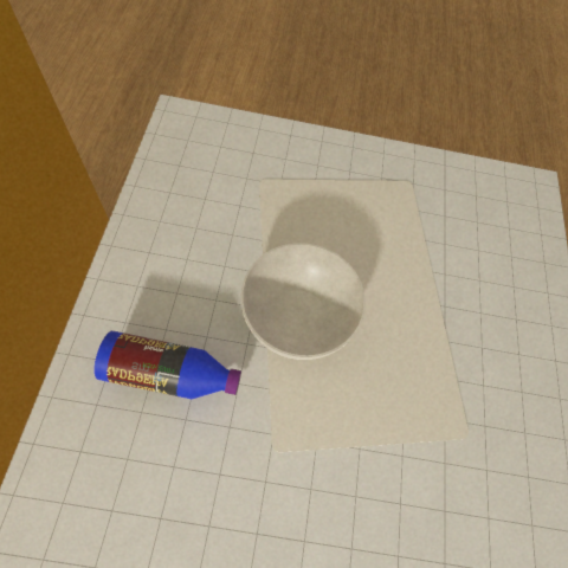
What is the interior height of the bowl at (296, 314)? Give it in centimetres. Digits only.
5.9
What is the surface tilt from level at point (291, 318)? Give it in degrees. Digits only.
0
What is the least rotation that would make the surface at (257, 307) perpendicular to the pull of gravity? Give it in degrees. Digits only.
45
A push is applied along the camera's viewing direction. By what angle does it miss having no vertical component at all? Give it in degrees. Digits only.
63
